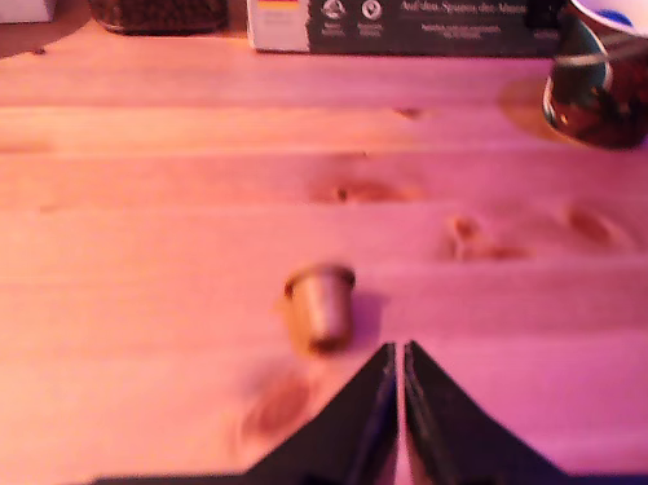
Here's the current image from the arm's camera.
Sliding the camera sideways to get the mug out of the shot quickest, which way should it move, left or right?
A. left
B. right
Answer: A.
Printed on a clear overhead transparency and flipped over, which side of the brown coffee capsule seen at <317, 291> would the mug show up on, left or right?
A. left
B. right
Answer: A.
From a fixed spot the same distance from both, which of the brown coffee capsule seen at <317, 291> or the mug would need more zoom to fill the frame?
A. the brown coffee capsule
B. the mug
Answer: A.
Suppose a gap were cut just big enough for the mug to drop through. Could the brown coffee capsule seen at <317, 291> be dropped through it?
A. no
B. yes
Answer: B.
